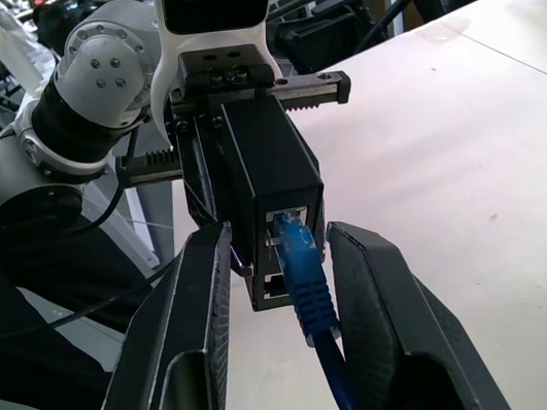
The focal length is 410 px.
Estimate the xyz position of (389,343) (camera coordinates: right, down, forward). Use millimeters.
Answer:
(18, 21, 63)

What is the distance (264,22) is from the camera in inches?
6.27

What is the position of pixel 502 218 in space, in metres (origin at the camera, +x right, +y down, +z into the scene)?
(0.153, 0.009, 0.280)

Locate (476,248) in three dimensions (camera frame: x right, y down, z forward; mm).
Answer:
(131, 28, 269)

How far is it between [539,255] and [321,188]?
0.21 metres

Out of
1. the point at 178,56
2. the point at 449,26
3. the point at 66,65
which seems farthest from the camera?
the point at 449,26

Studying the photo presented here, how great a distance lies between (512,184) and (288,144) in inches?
9.75

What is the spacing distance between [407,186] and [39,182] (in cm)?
27.1

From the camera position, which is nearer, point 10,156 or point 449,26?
point 10,156

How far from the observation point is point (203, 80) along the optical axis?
145 millimetres

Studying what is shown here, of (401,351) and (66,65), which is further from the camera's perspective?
(66,65)

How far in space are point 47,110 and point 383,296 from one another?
0.24m

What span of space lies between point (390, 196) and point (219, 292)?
0.925 feet

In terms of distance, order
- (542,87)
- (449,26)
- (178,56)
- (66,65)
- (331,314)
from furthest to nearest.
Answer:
(449,26)
(542,87)
(66,65)
(178,56)
(331,314)

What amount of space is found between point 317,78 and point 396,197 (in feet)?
0.60

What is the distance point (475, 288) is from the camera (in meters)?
0.25

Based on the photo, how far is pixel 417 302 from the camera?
66 millimetres

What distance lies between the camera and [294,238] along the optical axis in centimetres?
10.2

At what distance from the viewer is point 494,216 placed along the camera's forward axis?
28.4 cm

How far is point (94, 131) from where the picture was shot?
242 millimetres

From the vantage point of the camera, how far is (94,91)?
0.22 m

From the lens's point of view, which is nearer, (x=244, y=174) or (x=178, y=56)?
(x=244, y=174)

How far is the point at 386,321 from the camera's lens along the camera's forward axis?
6.4 cm
